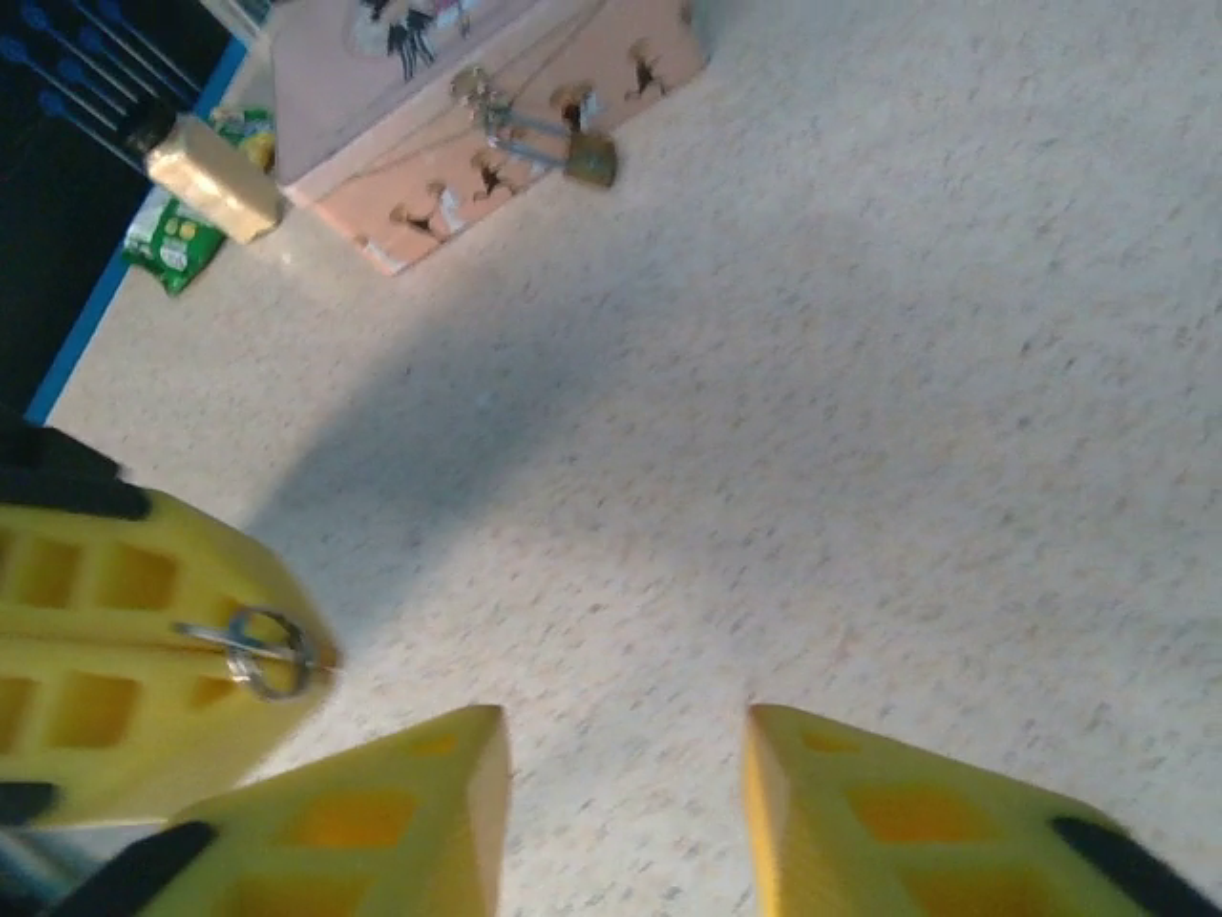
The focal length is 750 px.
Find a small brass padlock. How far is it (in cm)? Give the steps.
Position in the image: (592, 161)
Opposite edges: (451, 88), (615, 174)
Apparent span = √((615 - 451)² + (174 - 88)²) = 185 px
Real span ≈ 9.6 cm
Depth = focal length · real span / apparent span = 750 · 9.6 / 185 = 38.9 cm
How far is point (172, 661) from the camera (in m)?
0.11
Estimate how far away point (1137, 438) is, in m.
0.25
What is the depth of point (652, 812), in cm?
27.6
